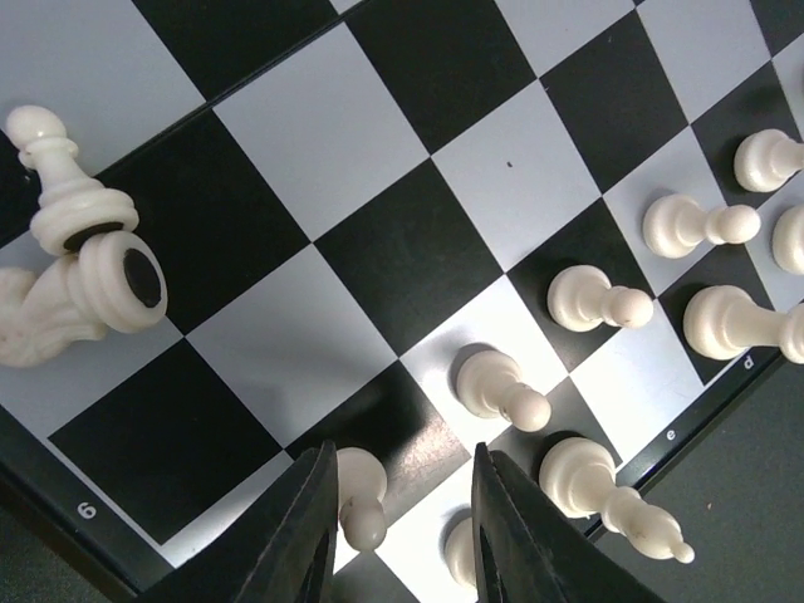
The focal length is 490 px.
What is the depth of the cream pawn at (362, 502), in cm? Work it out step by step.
True size ≈ 2.2 cm
Edge pixels: (361, 448), (363, 550)
Size in pixels = sqrt((363 - 361)^2 + (550 - 448)^2) = 102 px
Distance = focal length * true size / size in pixels = 490 * 2.2 / 102 = 10.6 cm
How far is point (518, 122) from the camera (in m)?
0.111
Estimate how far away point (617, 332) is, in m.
0.125
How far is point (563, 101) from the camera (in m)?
0.113
